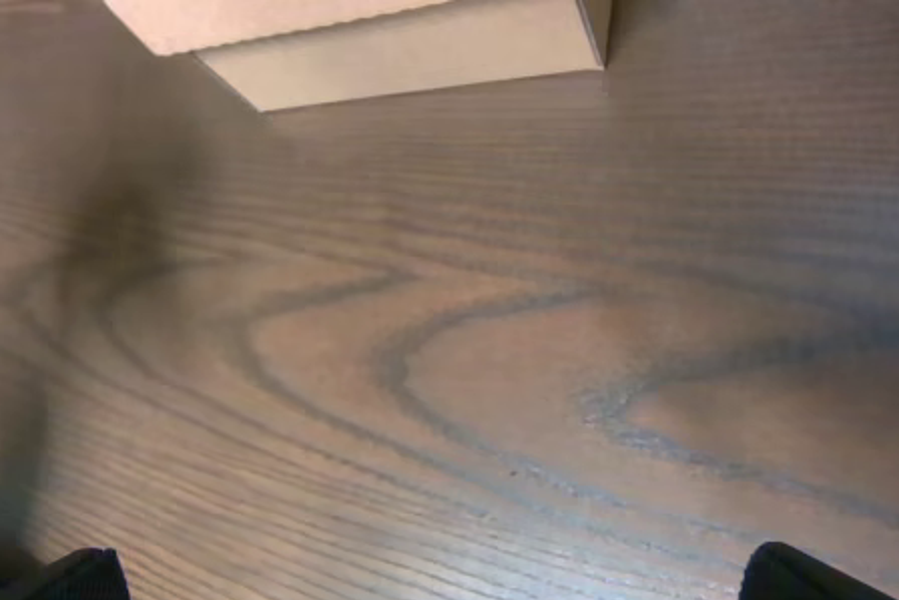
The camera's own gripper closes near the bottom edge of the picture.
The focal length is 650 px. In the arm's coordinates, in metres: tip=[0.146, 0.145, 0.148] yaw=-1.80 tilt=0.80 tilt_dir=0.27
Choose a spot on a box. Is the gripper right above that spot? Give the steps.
Box: pixel (297, 53)
Spot straight below the gripper: (623, 555)
Error right in the image ≈ -0.118 m
Error up in the image ≈ 0.213 m
Image right, in the arm's axes = (cos(yaw), sin(yaw)) = (cos(-1.80), sin(-1.80)) = (-0.227, -0.974)
Image up, in the arm's axes = (-sin(yaw), cos(yaw)) = (0.974, -0.227)
Move = error right × image right + error up × image up = -0.118 × (-0.227, -0.974) + 0.213 × (0.974, -0.227) = (0.234, 0.067) m
New position = tip + move = (0.146, 0.145) + (0.234, 0.067) = (0.380, 0.212) m
Distance to move = √(0.234² + 0.067²) = 0.243 m
Lined up (within 0.02 m)? 0.243 ≥ 0.02, so no
